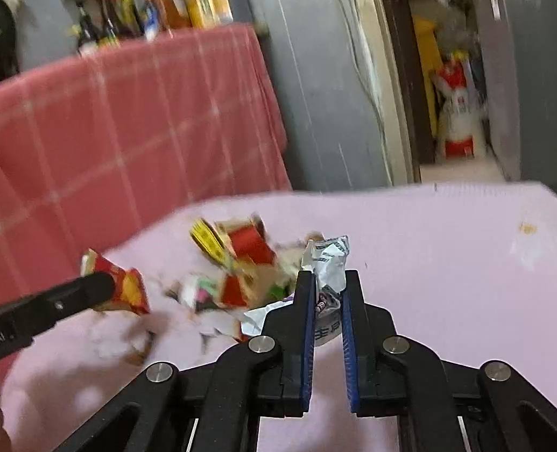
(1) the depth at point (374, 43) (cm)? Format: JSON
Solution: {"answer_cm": 58.6}
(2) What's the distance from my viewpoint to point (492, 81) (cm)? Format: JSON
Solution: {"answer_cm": 101.2}
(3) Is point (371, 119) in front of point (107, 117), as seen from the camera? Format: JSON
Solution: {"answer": false}
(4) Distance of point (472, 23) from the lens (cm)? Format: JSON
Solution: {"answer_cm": 108.5}
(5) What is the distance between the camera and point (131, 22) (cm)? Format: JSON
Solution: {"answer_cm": 67.9}
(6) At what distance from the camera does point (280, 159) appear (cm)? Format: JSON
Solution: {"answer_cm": 69.7}
